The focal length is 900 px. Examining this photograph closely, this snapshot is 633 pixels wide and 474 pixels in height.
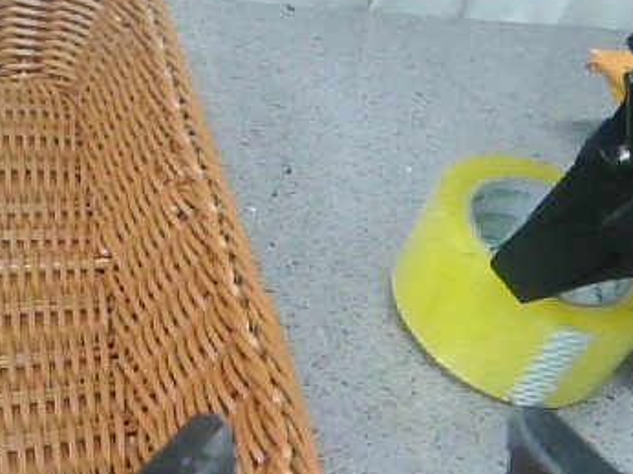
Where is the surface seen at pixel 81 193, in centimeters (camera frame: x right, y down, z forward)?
(-10.1, -1.9, 39.7)

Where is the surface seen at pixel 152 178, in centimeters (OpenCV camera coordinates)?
(-6.3, -2.3, 35.5)

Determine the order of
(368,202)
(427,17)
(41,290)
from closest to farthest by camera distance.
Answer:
(41,290) → (368,202) → (427,17)

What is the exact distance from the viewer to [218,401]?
281 mm

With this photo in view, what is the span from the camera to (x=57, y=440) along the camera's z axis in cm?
29.7

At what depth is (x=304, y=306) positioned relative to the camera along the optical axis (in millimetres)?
392

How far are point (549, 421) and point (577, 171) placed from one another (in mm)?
205

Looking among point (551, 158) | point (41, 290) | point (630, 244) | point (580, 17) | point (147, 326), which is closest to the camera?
point (630, 244)

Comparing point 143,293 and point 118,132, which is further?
point 118,132

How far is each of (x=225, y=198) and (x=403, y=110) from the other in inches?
9.44

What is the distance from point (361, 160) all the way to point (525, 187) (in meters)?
0.12

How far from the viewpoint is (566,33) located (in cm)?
68.5

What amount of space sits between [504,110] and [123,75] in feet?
0.85

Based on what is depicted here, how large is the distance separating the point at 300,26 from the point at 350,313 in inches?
10.29

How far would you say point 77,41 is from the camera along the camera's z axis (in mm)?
447

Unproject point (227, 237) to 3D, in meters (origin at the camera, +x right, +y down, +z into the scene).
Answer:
(-0.030, 0.000, 0.312)

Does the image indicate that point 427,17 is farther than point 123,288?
Yes

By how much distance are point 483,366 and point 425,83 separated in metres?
0.26

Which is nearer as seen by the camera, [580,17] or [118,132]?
[118,132]

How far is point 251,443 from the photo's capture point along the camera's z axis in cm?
26.1

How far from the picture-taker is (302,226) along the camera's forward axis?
0.44 metres

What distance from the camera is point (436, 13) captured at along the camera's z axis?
65.7 centimetres

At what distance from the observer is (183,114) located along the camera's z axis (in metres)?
0.36
